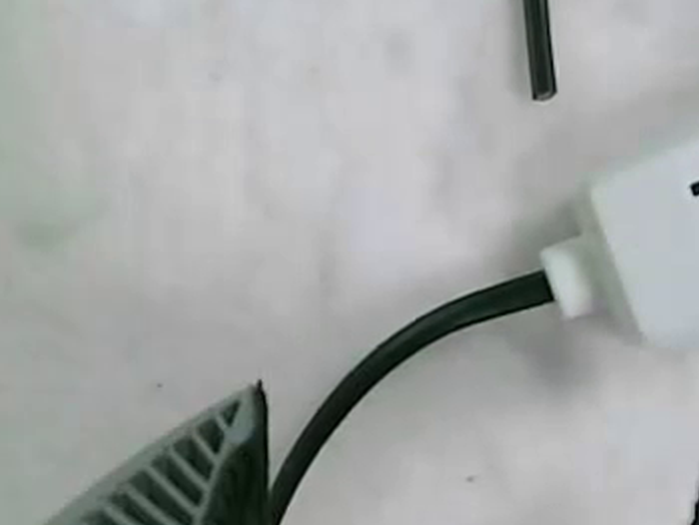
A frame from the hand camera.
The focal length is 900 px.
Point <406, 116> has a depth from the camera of 153 mm.
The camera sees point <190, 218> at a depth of 159 mm.
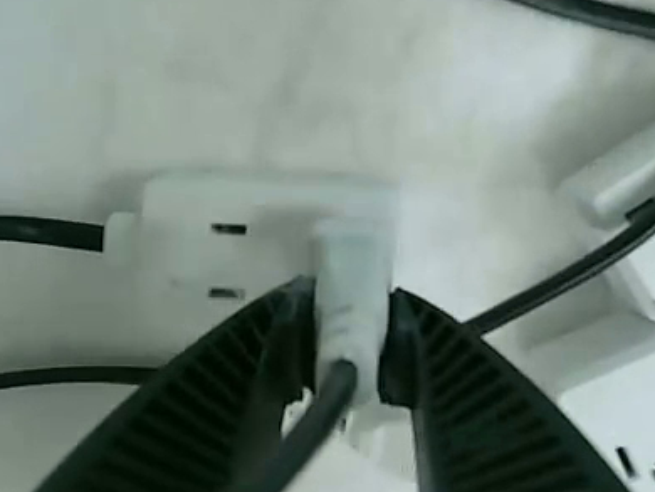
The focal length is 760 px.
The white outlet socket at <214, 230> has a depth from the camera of 150 mm.
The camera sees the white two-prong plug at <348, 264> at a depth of 136 mm.
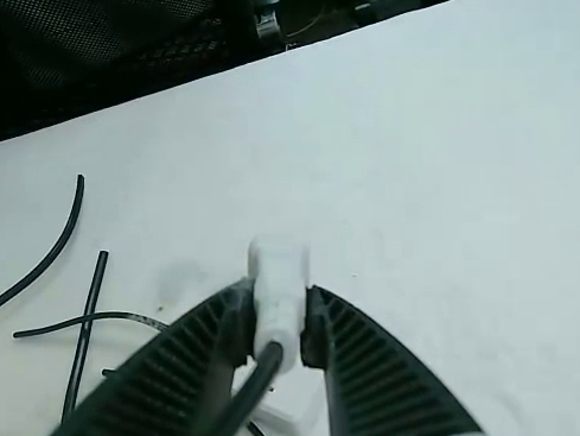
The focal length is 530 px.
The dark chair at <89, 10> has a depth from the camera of 648 mm.
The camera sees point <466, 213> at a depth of 286 mm.
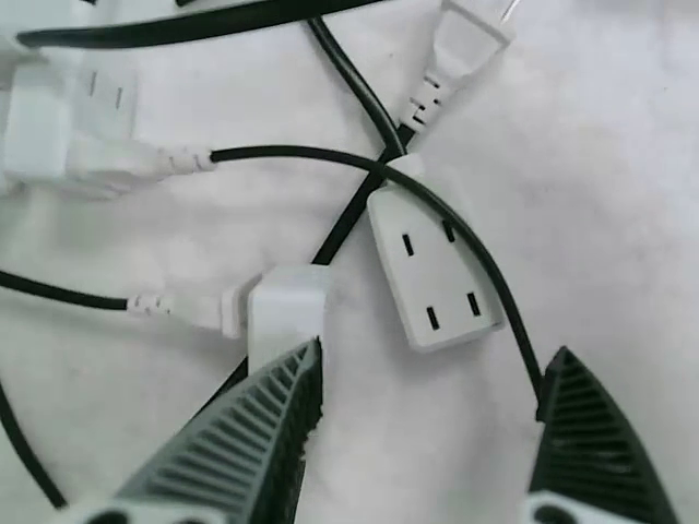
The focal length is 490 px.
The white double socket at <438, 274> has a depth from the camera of 139 mm.
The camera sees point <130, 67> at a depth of 166 mm.
